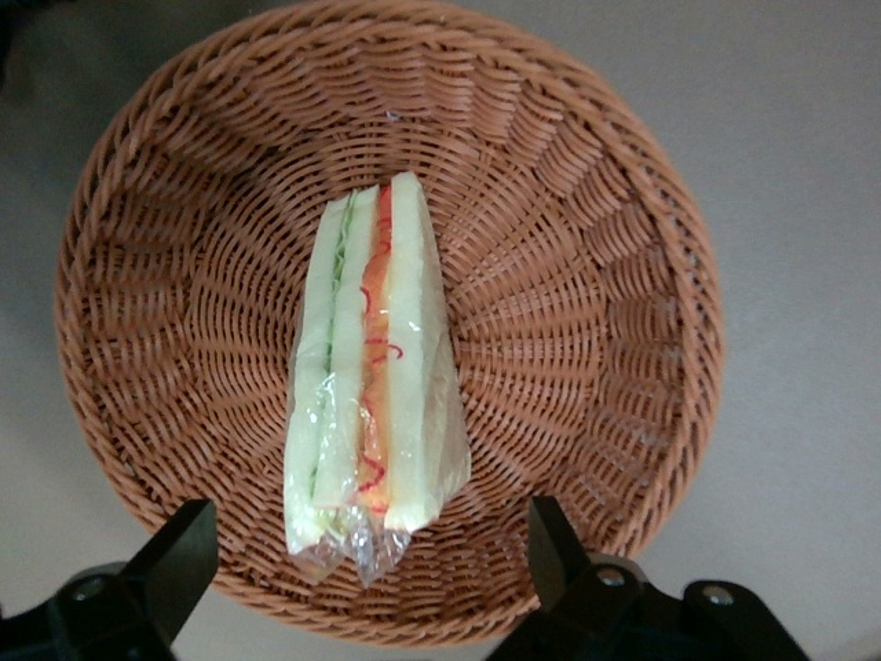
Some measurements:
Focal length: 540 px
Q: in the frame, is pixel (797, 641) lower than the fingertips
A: Yes
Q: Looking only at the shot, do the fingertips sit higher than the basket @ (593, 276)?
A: No
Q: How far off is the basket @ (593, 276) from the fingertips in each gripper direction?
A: Right 8.4 cm, up 6.6 cm, forward 10.3 cm
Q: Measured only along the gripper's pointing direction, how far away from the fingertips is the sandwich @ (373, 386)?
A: 2.5 cm
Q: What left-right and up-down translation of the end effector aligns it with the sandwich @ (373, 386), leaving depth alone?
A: Left 1.2 cm, up 3.2 cm
